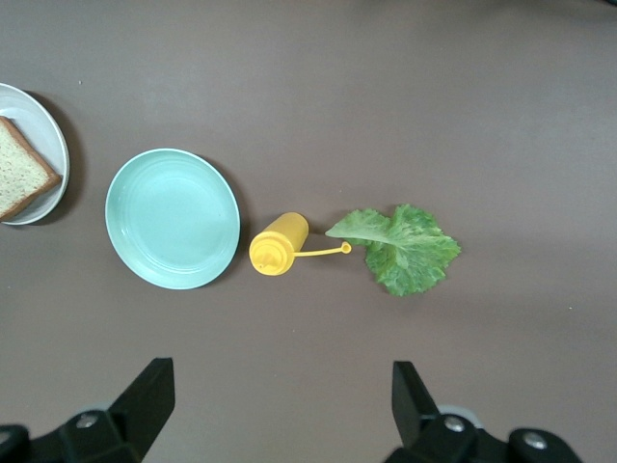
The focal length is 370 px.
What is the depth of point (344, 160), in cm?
49.4
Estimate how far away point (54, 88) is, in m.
0.527
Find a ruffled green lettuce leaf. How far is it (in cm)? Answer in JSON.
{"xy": [406, 248], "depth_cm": 48.8}
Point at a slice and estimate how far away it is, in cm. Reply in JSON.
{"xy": [20, 179], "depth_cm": 53.0}
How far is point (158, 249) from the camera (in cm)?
54.9
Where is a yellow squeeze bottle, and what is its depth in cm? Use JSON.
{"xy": [278, 244], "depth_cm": 37.5}
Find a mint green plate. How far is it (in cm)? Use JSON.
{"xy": [172, 218], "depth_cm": 53.7}
